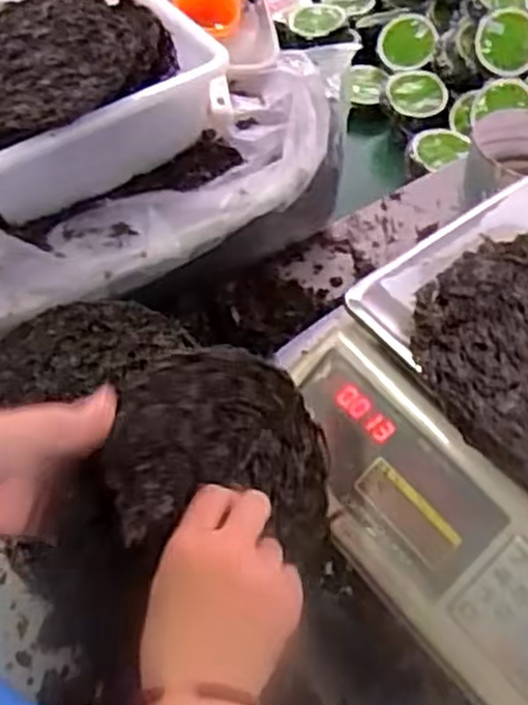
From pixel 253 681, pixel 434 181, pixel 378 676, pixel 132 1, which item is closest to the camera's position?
pixel 253 681

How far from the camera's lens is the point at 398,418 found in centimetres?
62.0

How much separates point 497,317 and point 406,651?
34.8 centimetres

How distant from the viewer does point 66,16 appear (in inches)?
32.97

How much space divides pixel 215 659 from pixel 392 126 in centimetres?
192.4

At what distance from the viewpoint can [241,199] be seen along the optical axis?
34.50 inches

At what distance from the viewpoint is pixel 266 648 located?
43.2 cm

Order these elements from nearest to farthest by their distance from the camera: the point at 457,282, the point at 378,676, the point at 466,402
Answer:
the point at 466,402 < the point at 457,282 < the point at 378,676

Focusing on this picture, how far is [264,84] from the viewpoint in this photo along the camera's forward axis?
37.13 inches

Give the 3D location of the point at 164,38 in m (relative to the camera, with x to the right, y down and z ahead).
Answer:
(-0.101, -0.322, 0.851)

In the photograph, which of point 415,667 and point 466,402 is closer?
point 466,402

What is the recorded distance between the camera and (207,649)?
42.5 centimetres

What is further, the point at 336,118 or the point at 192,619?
the point at 336,118

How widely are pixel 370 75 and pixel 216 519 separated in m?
2.033

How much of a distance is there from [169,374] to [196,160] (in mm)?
453

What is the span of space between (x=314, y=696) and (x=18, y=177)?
0.557 meters

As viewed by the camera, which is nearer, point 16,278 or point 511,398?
point 511,398

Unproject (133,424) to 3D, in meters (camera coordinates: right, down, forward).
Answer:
(-0.070, 0.039, 0.455)

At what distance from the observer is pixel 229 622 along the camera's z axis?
43.0 centimetres

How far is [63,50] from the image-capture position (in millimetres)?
799

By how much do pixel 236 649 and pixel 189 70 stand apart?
1.865ft

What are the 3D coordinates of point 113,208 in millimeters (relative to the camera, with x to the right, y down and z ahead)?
(-151, -146, 845)

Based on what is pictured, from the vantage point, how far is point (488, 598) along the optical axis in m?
0.559
